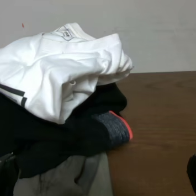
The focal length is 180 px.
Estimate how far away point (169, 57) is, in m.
0.610
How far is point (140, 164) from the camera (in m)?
0.301
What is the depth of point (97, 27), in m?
0.544
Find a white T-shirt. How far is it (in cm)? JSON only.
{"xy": [53, 65], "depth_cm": 22.1}
